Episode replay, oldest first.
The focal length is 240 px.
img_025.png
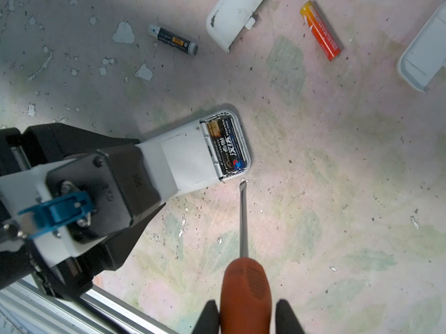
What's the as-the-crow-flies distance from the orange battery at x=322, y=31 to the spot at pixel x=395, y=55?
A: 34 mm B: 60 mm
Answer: B
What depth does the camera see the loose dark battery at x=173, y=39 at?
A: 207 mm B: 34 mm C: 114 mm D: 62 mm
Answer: A
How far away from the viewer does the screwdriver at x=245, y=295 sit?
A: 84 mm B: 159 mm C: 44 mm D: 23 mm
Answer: A
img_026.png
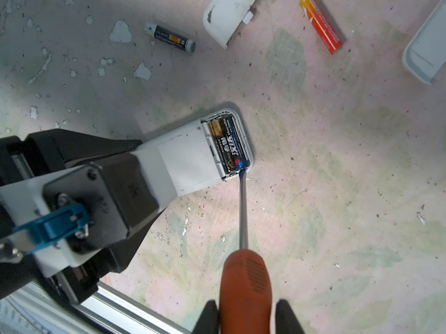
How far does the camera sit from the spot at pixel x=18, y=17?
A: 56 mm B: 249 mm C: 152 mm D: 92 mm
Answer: B
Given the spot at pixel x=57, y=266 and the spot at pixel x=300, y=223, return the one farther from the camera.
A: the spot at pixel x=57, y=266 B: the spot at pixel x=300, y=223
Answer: B
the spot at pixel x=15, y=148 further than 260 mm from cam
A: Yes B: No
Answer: B
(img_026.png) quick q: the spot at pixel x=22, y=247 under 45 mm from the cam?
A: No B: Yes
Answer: A
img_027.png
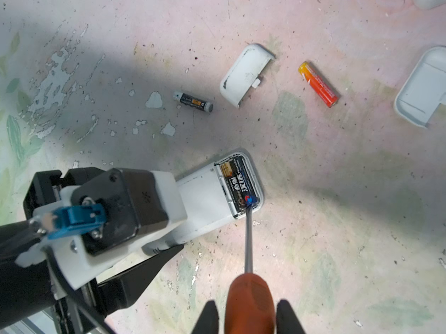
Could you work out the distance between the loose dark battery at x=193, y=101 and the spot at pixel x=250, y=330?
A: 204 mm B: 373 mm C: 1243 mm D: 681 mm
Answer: A
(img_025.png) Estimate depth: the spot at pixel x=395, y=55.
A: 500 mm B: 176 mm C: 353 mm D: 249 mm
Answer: B
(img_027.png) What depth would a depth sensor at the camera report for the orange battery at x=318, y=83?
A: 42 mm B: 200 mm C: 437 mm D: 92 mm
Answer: B
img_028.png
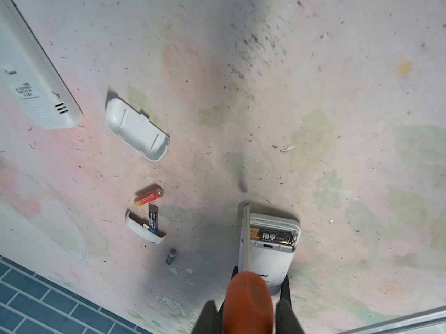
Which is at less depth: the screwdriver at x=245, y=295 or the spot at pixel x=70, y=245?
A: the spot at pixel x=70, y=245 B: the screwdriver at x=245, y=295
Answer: B
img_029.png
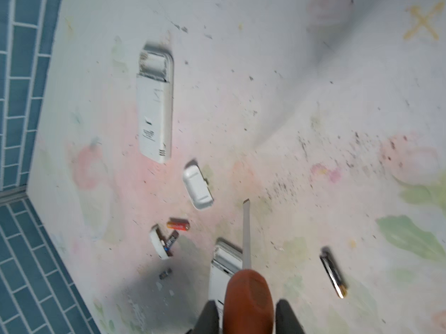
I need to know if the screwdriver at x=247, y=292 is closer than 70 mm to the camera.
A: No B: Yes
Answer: A
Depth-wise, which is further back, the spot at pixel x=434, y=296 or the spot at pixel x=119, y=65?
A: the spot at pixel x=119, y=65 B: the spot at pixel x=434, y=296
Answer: A
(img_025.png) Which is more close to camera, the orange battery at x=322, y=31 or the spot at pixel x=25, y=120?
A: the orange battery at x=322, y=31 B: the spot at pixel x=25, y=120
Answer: A
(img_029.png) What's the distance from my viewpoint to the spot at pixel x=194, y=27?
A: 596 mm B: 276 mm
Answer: B
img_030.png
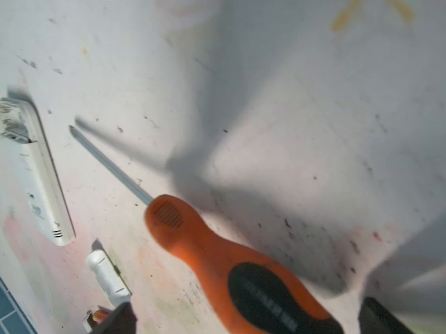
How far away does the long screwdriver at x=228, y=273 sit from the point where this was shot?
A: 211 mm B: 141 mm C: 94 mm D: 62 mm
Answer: C
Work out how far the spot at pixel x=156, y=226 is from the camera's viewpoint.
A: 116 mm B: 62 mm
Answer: A
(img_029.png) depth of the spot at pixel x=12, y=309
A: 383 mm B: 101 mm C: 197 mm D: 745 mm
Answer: D
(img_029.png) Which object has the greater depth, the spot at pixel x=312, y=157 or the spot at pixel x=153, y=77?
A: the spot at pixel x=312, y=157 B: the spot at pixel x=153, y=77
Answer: B
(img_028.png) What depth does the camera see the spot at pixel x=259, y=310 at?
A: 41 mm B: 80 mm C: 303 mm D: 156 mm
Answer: B
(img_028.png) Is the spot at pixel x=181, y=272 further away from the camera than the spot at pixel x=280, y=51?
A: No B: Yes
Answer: B
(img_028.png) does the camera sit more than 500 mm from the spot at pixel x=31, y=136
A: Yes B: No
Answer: B
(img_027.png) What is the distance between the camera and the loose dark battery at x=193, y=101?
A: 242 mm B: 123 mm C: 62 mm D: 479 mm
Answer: A
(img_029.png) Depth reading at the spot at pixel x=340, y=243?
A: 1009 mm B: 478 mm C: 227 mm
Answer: C
